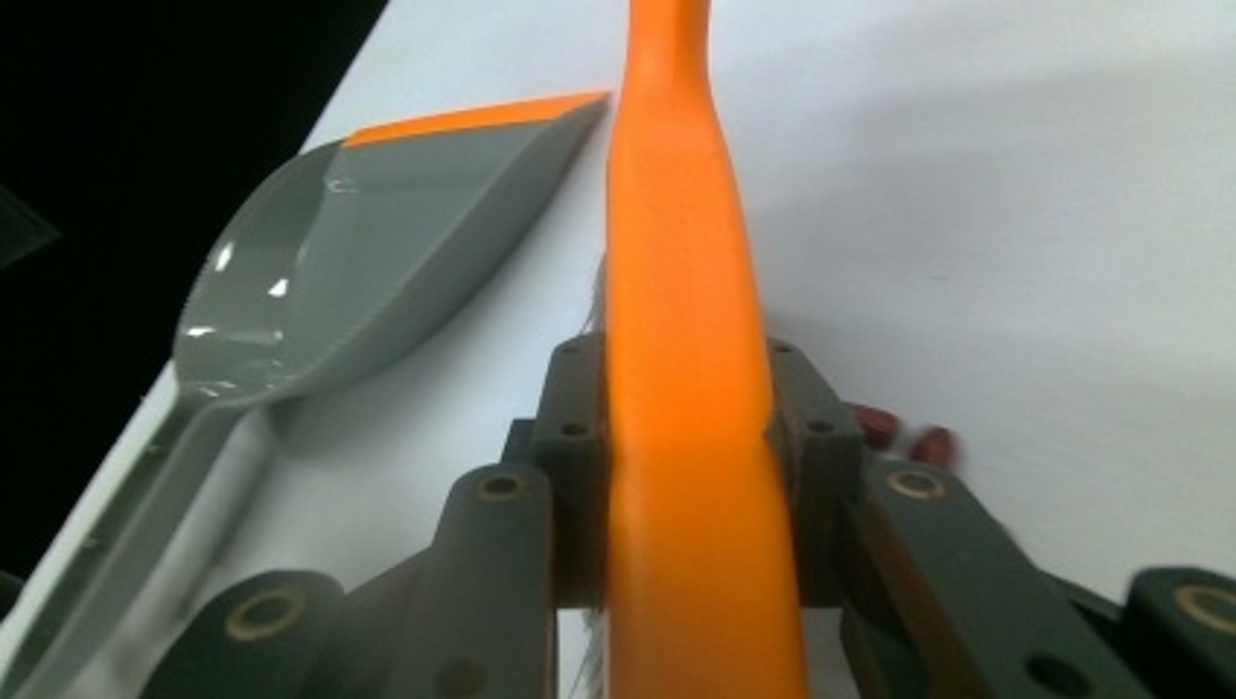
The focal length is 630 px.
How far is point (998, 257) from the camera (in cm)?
11.9
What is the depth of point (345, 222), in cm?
28.5
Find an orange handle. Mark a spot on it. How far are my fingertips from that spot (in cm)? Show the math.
Where the fingertips would meet: pixel (666, 396), depth: about 11.2 cm
Orange handle: pixel (706, 636), depth: about 6.7 cm
Ahead = object depth - fingertip depth = 6.7 - 11.2 = -4.5 cm
Right of the fingertips: about 0.1 cm
Down from the fingertips: about 2.2 cm
Total distance = sqrt(ahead^2 + right^2 + down^2) = sqrt((-4.5)^2 + 0.1^2 + 2.2^2) = 5.0 cm
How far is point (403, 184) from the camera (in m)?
0.269
